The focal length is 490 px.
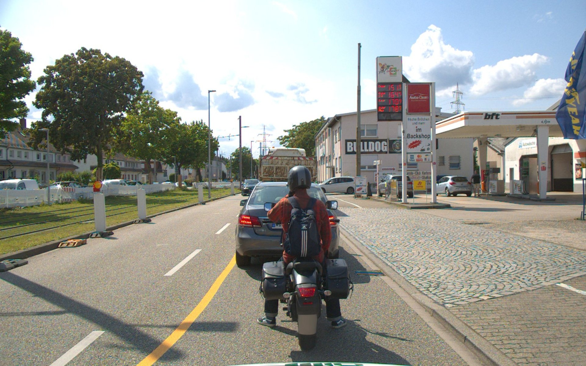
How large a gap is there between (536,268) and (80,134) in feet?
121

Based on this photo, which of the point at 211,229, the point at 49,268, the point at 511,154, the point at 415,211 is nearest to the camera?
the point at 49,268

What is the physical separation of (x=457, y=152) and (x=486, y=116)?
108 ft

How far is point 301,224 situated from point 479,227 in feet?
35.3

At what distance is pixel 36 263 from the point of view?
9718mm

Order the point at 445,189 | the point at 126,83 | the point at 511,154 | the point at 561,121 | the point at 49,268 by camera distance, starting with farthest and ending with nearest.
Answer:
the point at 511,154, the point at 126,83, the point at 445,189, the point at 561,121, the point at 49,268

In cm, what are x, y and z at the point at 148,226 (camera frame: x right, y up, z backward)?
(-511, -152, -1689)

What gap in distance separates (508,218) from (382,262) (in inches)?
381

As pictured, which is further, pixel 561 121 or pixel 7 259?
pixel 561 121

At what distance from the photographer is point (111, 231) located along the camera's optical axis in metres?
14.5

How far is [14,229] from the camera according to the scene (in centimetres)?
1681

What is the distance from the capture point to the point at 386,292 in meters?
6.86

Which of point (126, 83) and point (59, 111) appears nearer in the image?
point (59, 111)

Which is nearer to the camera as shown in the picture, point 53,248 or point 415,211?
point 53,248

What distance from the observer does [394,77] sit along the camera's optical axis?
25.5 m

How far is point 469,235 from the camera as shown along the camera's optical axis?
12.3 metres

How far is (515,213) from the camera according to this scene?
64.5 feet

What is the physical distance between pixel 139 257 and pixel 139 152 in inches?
1862

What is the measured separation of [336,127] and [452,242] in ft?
144

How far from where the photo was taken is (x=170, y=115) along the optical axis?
188ft

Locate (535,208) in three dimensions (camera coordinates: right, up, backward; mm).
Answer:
(10704, -1232, -22214)

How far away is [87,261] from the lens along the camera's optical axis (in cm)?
969

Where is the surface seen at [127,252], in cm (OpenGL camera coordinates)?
(-374, -152, -1082)
